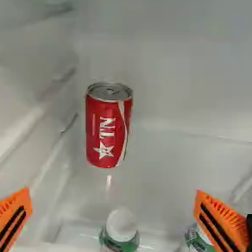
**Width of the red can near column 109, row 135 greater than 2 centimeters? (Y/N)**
Y.

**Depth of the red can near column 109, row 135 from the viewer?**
24.9 centimeters from the camera.

